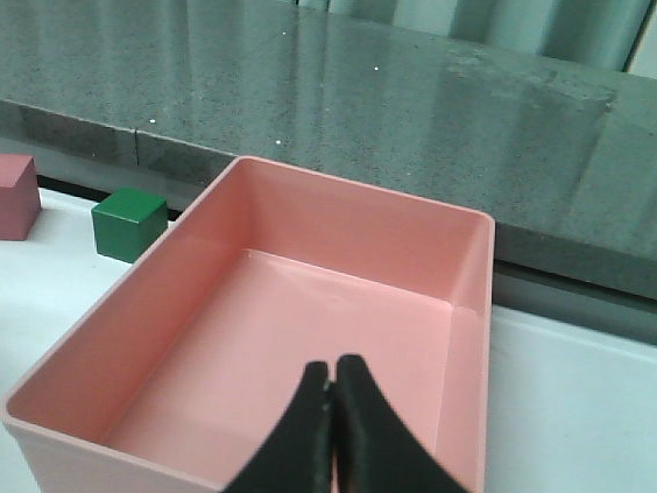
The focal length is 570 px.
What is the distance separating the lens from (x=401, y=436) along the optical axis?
0.272ft

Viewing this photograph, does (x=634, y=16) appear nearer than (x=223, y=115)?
No

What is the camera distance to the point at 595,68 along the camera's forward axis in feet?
3.335

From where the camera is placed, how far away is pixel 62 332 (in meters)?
0.464

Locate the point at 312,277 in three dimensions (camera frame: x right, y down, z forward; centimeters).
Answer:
(-1.5, 3.1, 55.6)

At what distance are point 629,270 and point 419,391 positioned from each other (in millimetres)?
220

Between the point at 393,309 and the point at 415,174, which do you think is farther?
the point at 415,174

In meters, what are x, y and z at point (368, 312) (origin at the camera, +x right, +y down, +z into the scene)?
(0.037, 0.061, 0.525)

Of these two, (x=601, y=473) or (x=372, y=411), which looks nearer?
(x=372, y=411)

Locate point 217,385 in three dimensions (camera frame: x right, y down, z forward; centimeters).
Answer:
(-8.3, 10.4, 43.2)

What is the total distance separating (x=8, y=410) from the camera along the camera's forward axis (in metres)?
0.283

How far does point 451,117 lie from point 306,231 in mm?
280

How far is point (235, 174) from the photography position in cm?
51.3

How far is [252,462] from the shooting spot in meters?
0.077

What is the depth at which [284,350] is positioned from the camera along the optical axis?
0.471m

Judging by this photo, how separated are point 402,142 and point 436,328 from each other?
21.8cm

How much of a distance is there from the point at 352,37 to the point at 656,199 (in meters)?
0.555

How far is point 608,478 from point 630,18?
861 mm

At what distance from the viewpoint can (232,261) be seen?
552 millimetres

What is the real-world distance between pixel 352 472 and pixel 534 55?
1.086m

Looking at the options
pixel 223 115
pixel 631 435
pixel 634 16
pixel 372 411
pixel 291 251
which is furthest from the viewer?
pixel 634 16

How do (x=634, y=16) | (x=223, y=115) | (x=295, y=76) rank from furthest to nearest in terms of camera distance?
(x=634, y=16), (x=295, y=76), (x=223, y=115)

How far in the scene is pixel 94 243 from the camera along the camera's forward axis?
56.4 centimetres
